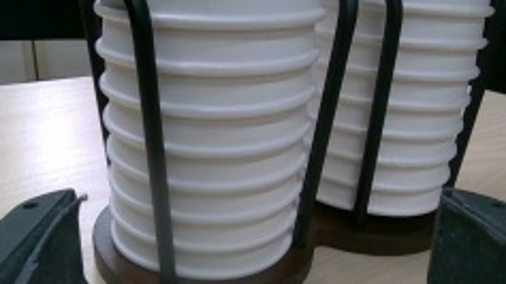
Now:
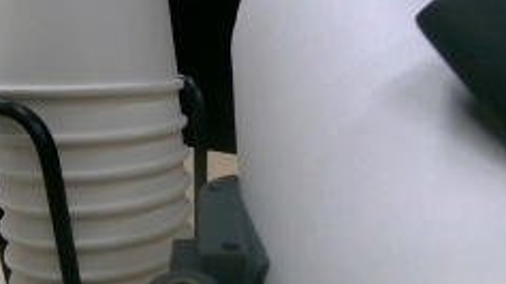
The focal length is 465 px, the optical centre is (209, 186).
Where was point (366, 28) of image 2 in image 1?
out of view
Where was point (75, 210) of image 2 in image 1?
[392, 71]
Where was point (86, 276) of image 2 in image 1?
[382, 131]
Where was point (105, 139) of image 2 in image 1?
[435, 11]
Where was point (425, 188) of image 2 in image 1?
out of view
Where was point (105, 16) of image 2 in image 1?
out of view
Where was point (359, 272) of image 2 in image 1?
out of view
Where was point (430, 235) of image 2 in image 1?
out of view
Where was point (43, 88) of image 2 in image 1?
out of view
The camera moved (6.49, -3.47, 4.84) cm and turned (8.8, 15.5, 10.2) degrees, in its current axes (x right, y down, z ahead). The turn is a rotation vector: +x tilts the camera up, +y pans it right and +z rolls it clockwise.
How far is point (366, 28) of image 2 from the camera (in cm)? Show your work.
Same point in image 1: out of view, so can't triangulate
Depth by eye ≈ 8.8 cm
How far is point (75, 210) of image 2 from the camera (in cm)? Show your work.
Same point in image 1: (392, 71)
Lens distortion: small
With the camera's turn undone = (392, 71) rotated by (-8.8, -15.5, -10.2) degrees = (240, 132)
Disparity in x = 240 − 75 = 165 px
Pixels from centre = 240 − 209 = 31 px
Depth = (focal length × move right − pixels from centre × move ahead) ÷ disparity = (465 × 6.49 − 31 × 4.84) ÷ 165 = (3017.85 − 150.04) ÷ 165 = 2867.81 ÷ 165 = 17.4 cm
